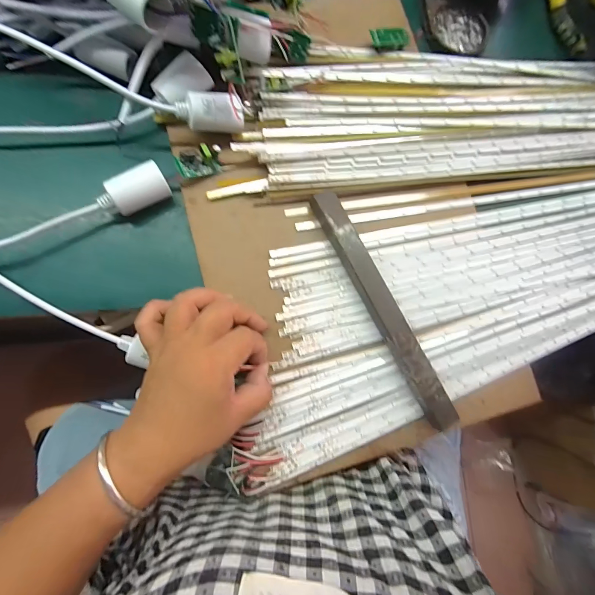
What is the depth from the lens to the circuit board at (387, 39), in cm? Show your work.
Edge pixels: (371, 39), (409, 38)
Real size across the view ≈ 3.7 cm
Size in the image = √((409 − 371)² + (39 − 38)²) = 38 px
Focal length ≈ 330 px
Depth = focal length × real size ÷ size in the image = 330 × 3.7 ÷ 38 = 32.1 cm
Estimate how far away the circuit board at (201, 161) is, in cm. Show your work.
Edge pixels: (175, 161), (219, 161)
Real size across the view ≈ 3.7 cm
Size in the image = 219 − 175 = 44 px
Depth = focal length × real size ÷ size in the image = 330 × 3.7 ÷ 44 = 27.8 cm
